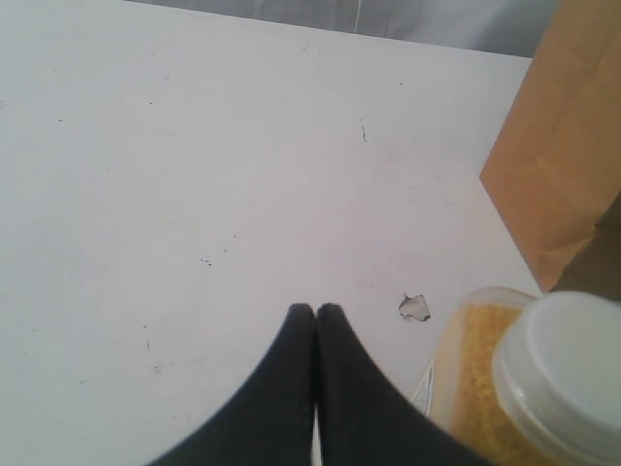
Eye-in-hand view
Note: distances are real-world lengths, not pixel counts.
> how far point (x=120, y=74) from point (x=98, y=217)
22.6 centimetres
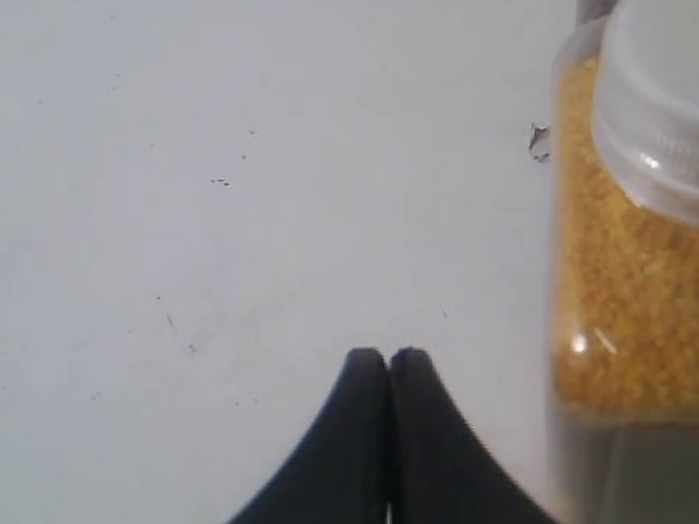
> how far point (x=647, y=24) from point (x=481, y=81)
23.5 centimetres
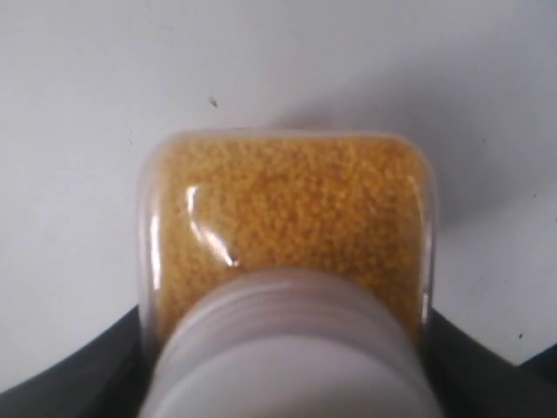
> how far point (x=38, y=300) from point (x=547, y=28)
30.6 centimetres
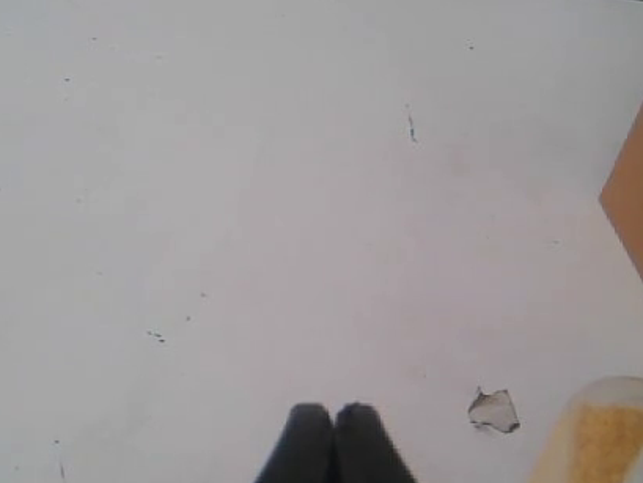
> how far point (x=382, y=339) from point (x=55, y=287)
14.4 centimetres
